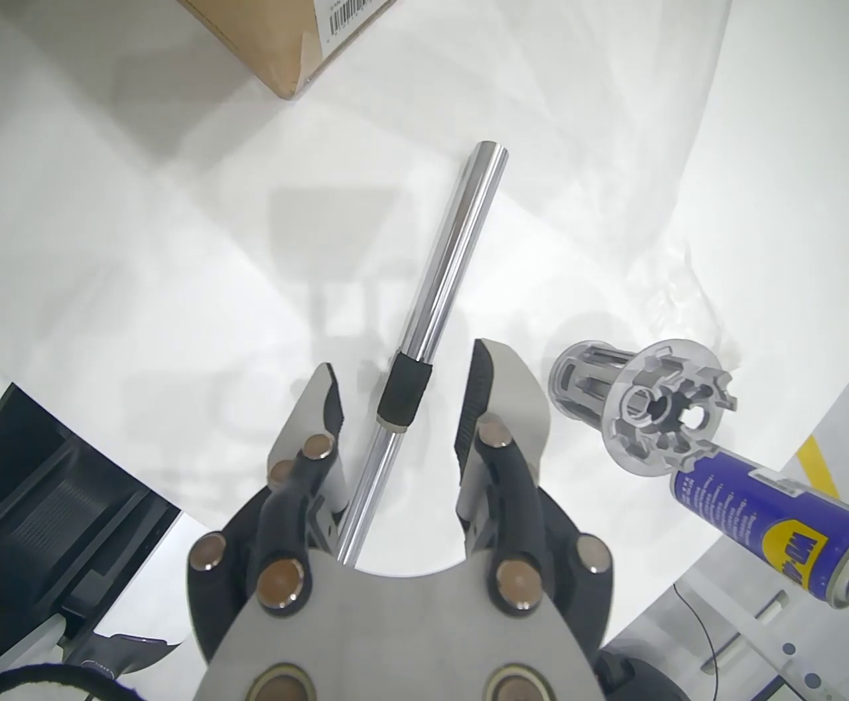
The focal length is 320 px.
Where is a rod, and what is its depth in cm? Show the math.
Location: (450, 267)
Opposite edges: (399, 346), (433, 358)
Size in the image = sqrt((433 - 399)^2 + (358 - 346)^2) = 36 px
Actual size: about 1.8 cm
Depth = focal length * actual size / size in the image = 320 * 1.8 / 36 = 16.0 cm
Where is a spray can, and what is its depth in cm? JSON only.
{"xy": [757, 524], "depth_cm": 14.8}
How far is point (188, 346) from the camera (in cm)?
15.6
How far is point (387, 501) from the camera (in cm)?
18.2
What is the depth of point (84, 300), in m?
0.147
